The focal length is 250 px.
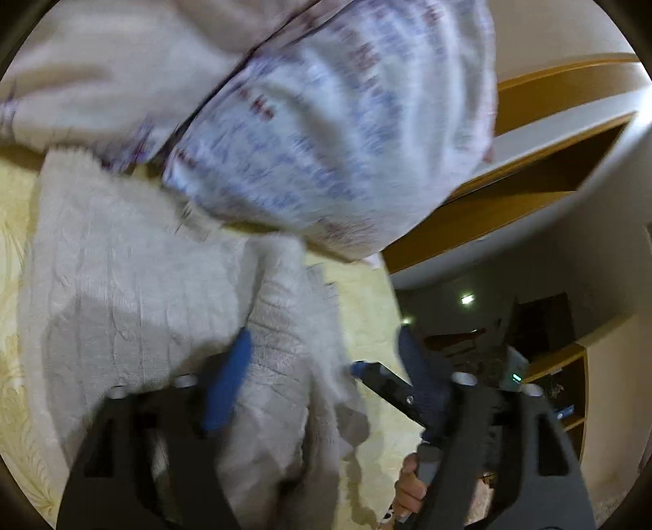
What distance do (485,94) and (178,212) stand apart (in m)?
0.333

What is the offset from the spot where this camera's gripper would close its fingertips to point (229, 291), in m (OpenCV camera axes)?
(-0.074, -0.014, 0.055)

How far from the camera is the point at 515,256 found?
291.1cm

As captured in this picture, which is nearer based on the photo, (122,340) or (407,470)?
(122,340)

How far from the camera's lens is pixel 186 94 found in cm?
11.4

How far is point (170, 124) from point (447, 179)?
1.050 feet

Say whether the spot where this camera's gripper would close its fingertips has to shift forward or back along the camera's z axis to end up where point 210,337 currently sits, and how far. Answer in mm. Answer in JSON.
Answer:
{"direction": "forward", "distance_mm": 26}

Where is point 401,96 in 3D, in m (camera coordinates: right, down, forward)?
(0.062, -0.136, 0.164)

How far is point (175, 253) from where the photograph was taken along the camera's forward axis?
155 millimetres

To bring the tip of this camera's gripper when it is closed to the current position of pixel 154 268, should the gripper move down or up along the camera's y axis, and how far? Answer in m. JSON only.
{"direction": "up", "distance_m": 0.033}

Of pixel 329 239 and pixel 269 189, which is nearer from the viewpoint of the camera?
pixel 269 189

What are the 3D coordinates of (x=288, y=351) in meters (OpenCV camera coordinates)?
(-0.026, 0.062, 0.174)

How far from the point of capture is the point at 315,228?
0.859 feet

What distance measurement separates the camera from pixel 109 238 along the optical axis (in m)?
0.113

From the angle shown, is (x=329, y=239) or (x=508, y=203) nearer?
(x=329, y=239)

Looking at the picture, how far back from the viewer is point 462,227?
1413mm

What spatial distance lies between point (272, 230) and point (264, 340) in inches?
4.82

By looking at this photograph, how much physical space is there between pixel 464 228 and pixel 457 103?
56.07 inches

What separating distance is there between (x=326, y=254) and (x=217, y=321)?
0.224 metres

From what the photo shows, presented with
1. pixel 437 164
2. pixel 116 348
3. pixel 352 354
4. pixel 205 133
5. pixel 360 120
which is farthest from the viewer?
pixel 352 354

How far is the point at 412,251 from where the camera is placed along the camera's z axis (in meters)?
1.571

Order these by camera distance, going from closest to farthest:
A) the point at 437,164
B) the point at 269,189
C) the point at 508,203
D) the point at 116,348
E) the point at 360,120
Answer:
the point at 116,348 < the point at 360,120 < the point at 269,189 < the point at 437,164 < the point at 508,203

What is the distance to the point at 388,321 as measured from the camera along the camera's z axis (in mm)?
502

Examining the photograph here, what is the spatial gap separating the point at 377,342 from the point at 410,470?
25.1 cm

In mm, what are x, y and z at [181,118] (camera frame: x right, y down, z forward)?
(-98, -100, 130)

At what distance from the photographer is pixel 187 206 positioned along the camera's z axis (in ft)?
0.540

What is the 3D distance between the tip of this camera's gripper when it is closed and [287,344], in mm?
57
